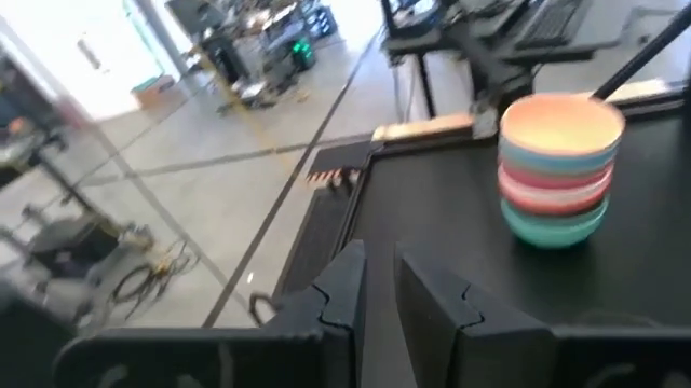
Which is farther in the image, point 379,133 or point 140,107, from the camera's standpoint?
point 140,107

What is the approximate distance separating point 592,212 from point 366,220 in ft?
1.41

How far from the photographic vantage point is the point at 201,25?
4.09 metres

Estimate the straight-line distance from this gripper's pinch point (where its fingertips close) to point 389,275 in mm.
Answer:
561

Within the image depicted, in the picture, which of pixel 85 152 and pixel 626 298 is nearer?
pixel 626 298

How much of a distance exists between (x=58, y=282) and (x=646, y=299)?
123.53 inches

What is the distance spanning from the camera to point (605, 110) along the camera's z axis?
18.85 inches

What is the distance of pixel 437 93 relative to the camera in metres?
3.14

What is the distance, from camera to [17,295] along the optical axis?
1.85 meters

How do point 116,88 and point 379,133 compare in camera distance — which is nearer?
point 379,133

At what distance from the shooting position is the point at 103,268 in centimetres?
255.0

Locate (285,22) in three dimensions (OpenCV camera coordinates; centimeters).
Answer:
(-84.7, -238.0, 470.0)

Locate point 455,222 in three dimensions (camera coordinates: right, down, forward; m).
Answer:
(0.214, 0.050, 0.701)

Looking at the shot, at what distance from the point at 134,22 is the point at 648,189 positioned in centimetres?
561.0

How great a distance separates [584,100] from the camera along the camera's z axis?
50.3 centimetres

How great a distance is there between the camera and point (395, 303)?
59.9 centimetres

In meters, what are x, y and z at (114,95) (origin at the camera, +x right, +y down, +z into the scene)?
(-3.149, -1.386, 4.674)

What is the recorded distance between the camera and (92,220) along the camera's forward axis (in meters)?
2.50

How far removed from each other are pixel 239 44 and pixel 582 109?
4645 millimetres

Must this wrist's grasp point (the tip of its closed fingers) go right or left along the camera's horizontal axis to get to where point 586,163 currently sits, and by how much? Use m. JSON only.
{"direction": "right", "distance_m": 0.299}

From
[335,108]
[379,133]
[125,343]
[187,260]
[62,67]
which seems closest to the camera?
[125,343]

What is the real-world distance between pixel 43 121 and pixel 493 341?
10.093ft

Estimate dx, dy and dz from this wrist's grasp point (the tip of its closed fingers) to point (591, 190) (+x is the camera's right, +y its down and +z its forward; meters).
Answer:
(0.326, -0.030, 0.369)

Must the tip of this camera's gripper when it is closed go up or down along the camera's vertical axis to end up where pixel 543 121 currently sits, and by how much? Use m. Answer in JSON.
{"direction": "up", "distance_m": 0.132}

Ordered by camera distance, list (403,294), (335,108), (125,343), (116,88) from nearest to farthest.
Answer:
1. (125,343)
2. (403,294)
3. (335,108)
4. (116,88)

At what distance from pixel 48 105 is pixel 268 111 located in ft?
7.35

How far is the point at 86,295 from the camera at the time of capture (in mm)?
2306
